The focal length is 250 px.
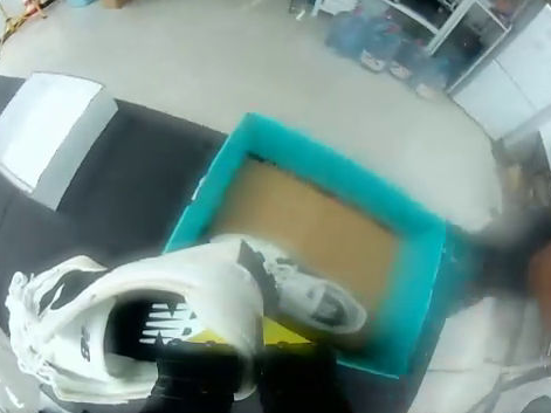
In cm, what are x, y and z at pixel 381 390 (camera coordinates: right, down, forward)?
(26.2, 41.2, 41.5)

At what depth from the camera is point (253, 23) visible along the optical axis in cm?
181.4

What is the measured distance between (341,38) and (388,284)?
78.10 inches

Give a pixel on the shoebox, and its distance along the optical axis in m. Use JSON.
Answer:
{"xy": [205, 184], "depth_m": 0.324}

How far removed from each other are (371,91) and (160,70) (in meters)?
1.639

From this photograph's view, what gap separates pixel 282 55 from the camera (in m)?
1.714

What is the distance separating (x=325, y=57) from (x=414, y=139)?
0.978 metres

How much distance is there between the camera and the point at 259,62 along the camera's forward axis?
5.421ft

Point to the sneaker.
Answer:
(136, 283)

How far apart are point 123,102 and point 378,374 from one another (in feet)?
2.936

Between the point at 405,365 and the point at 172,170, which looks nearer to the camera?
the point at 405,365

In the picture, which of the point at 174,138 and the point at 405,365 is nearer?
the point at 405,365

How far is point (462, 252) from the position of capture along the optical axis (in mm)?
553

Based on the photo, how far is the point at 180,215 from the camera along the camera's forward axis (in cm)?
45.0

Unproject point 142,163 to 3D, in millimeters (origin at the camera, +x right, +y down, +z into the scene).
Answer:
(-279, -97, 465)

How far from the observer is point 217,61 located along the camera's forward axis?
5.260ft

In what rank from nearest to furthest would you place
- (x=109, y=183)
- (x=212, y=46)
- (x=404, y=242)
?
(x=109, y=183) < (x=404, y=242) < (x=212, y=46)

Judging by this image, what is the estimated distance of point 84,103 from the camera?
0.382 metres

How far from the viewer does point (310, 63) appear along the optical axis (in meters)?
1.732
